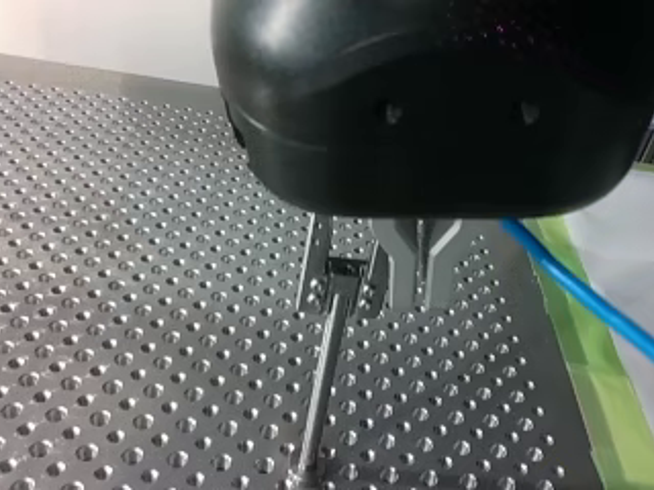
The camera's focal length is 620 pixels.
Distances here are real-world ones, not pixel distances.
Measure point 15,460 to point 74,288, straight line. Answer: About 12.0 cm.
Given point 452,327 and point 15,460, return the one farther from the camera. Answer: Point 452,327.
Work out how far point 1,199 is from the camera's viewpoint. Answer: About 45.2 cm.
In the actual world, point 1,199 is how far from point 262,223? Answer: About 17.9 cm.
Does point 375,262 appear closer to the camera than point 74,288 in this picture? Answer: Yes.
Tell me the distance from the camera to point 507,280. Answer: About 45.0 cm.
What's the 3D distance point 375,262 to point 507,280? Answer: About 25.5 cm.
